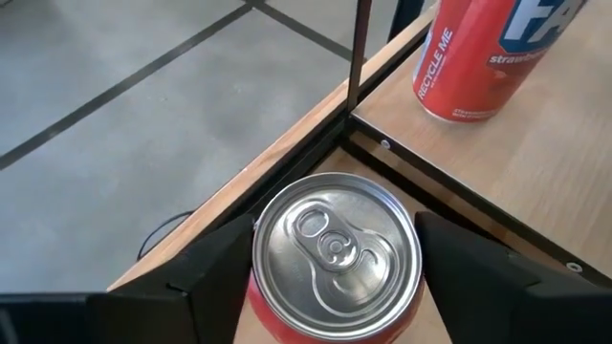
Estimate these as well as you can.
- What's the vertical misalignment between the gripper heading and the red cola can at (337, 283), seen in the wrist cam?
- 0.007 m down
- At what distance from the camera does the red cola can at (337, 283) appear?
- 0.092 m
